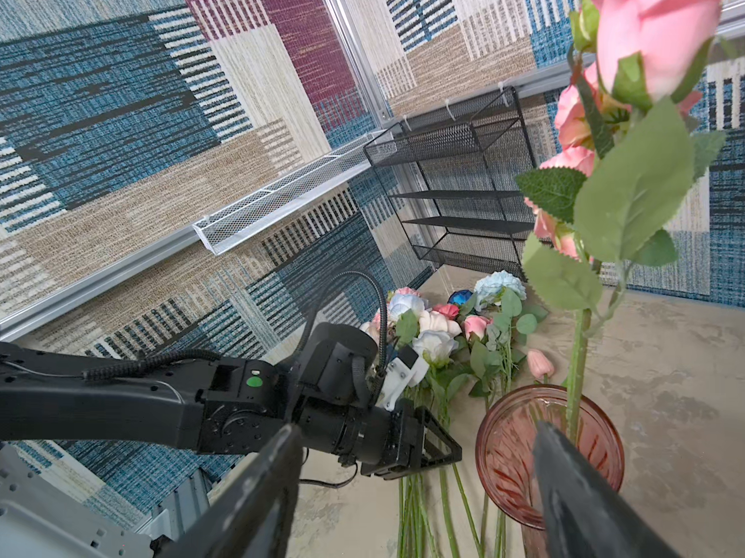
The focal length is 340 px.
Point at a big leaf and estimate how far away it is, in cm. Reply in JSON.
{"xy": [630, 196], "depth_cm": 16.2}
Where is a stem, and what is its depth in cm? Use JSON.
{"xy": [461, 486], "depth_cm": 45.3}
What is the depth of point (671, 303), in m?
0.563
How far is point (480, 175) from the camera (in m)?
0.747
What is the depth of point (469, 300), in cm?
70.6
